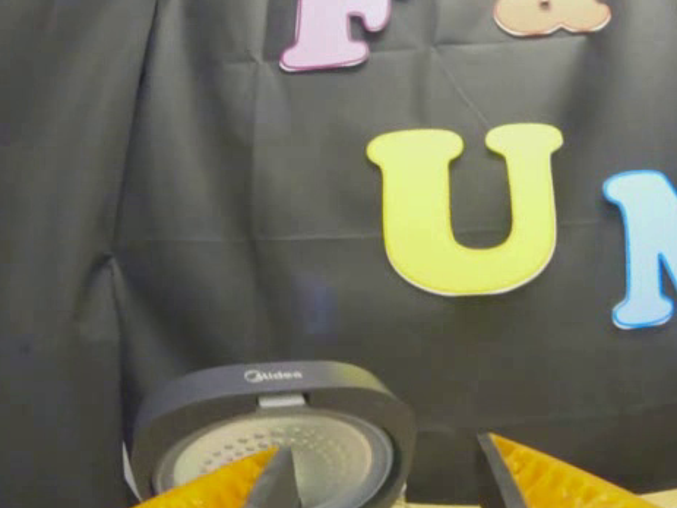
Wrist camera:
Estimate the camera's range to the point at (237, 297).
Roughly 86.9 centimeters
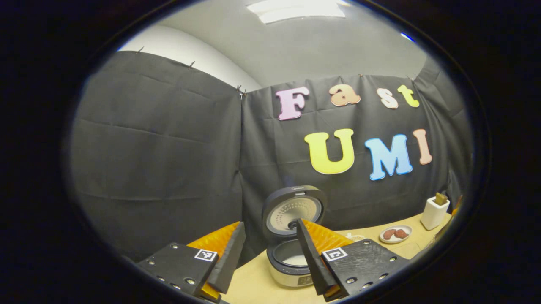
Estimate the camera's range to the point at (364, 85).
Roughly 85.7 centimeters
